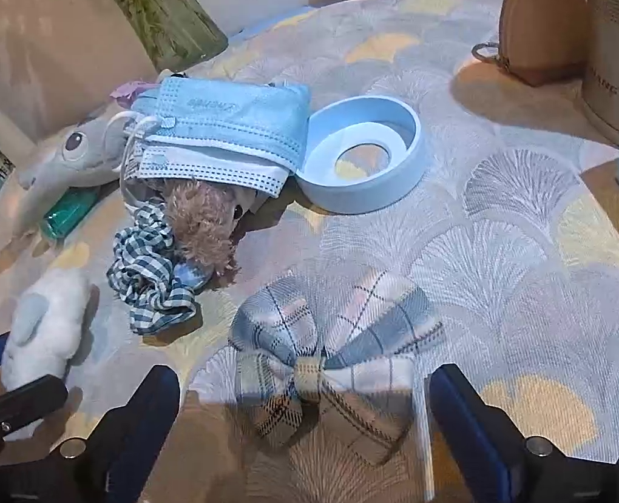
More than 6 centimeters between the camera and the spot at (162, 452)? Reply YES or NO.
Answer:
YES
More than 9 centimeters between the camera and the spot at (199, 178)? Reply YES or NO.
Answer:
YES
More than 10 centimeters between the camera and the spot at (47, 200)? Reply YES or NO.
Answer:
YES
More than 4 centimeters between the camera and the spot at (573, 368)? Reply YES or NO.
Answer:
YES
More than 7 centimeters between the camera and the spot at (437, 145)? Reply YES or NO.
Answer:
YES
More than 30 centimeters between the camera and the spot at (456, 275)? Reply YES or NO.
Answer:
NO
